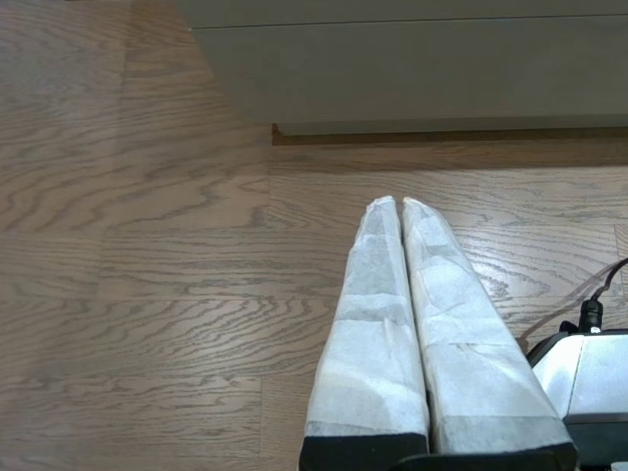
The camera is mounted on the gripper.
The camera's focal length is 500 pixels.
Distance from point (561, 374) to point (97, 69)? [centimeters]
103.8 centimetres.
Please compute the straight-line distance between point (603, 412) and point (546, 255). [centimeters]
35.8 centimetres.
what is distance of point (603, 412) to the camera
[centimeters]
56.1 centimetres.
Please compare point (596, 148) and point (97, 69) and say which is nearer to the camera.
Point (596, 148).
